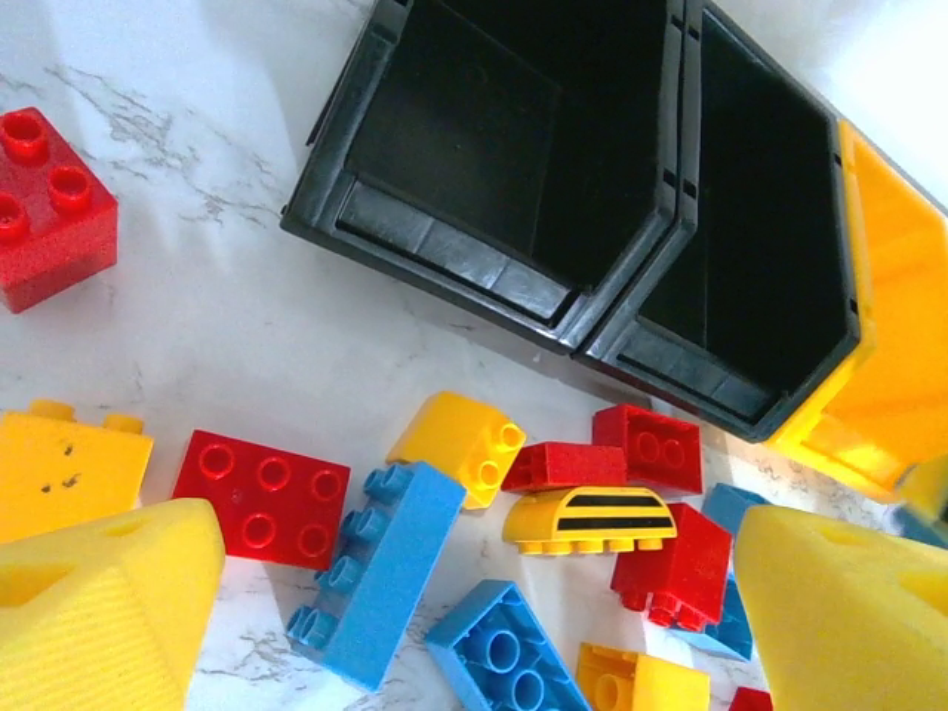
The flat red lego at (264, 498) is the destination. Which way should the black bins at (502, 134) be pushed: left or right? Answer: left
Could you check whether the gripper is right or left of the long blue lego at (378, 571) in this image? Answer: right
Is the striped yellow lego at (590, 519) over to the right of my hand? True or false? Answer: true
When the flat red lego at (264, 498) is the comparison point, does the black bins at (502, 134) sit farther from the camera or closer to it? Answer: farther
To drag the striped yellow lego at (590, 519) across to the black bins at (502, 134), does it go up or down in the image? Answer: up
